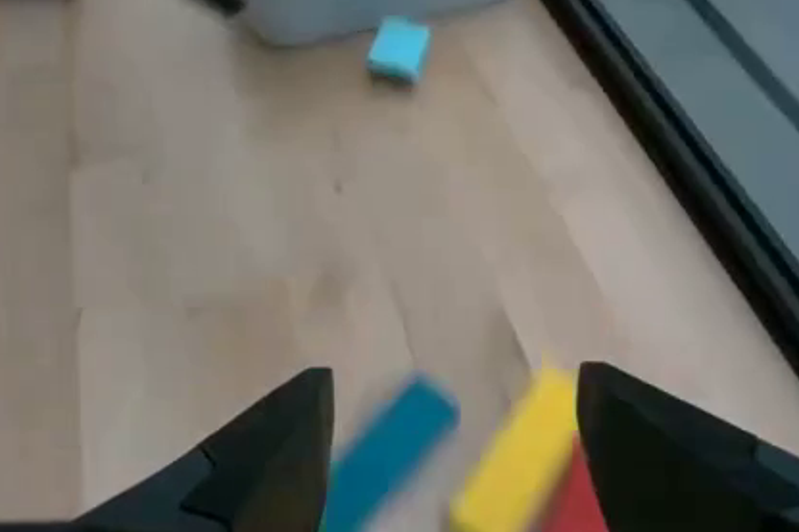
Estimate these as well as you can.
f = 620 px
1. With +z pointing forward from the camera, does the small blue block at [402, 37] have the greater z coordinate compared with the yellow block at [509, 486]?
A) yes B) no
A
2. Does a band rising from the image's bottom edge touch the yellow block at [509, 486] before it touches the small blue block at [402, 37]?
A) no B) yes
B
